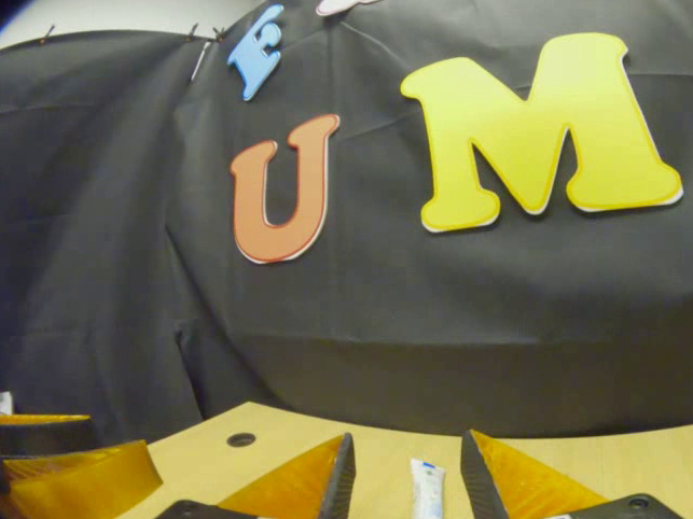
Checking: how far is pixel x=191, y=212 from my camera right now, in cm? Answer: 89.2 cm
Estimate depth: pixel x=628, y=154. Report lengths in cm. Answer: 29.6 cm
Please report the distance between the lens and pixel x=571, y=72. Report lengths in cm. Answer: 33.4 cm
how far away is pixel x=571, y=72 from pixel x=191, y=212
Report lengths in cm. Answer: 92.6 cm
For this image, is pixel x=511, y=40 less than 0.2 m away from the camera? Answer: No
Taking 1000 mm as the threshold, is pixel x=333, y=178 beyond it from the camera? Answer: No
